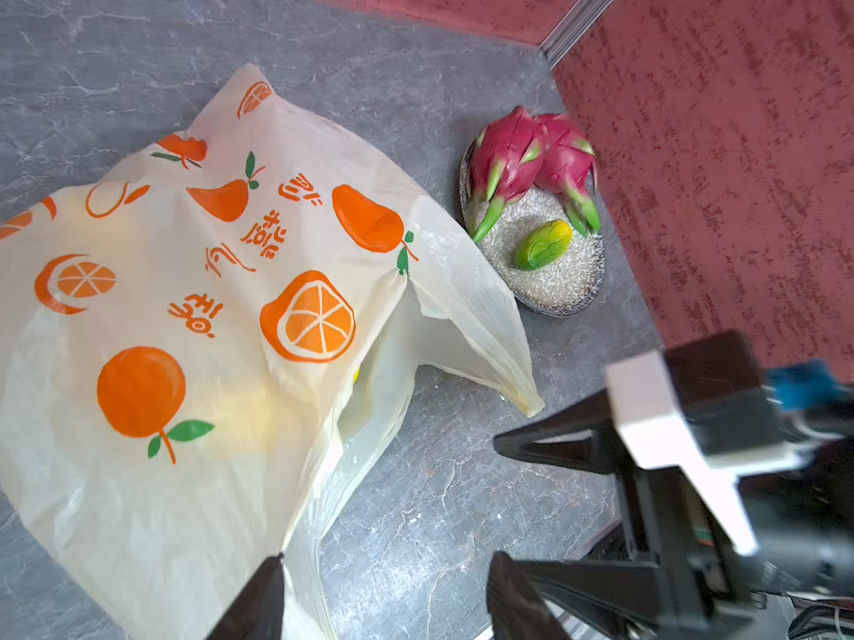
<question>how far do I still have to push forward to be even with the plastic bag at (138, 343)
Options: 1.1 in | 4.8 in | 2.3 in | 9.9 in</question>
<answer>4.8 in</answer>
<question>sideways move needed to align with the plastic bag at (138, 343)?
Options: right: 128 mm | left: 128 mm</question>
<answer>left: 128 mm</answer>
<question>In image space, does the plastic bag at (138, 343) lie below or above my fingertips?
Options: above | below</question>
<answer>above</answer>
